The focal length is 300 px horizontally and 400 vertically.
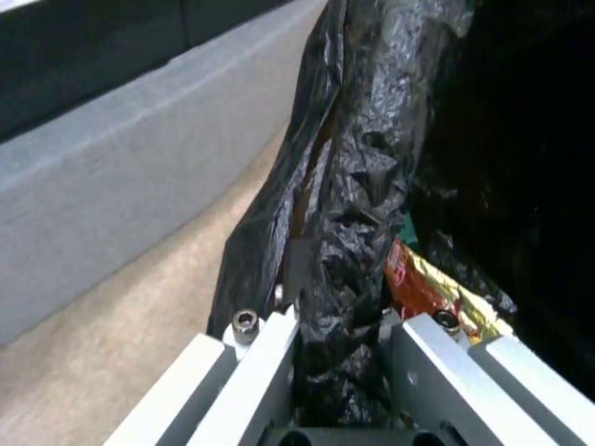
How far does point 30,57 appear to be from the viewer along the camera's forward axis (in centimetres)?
24.7

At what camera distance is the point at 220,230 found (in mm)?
491

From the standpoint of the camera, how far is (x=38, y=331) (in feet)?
1.21

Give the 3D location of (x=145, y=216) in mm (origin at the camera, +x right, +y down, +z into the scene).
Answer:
(-204, -9, 399)

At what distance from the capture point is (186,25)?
0.36 meters

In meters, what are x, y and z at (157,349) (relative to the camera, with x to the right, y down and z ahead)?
(-0.182, 0.120, 0.386)

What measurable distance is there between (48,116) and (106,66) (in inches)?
2.47

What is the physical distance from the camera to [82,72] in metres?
0.28

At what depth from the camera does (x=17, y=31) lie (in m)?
0.23

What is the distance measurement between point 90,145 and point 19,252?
0.10m

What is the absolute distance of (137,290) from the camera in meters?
0.41

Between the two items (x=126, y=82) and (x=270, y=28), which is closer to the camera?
(x=126, y=82)

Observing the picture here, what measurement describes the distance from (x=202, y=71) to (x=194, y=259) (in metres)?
0.20

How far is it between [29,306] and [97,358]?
84 mm

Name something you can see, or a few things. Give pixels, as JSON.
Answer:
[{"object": "yellow-and-dark wrapper", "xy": [428, 288]}]

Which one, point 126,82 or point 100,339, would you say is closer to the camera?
point 126,82

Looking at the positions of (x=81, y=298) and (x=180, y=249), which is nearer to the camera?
(x=81, y=298)

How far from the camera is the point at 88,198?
1.043 ft
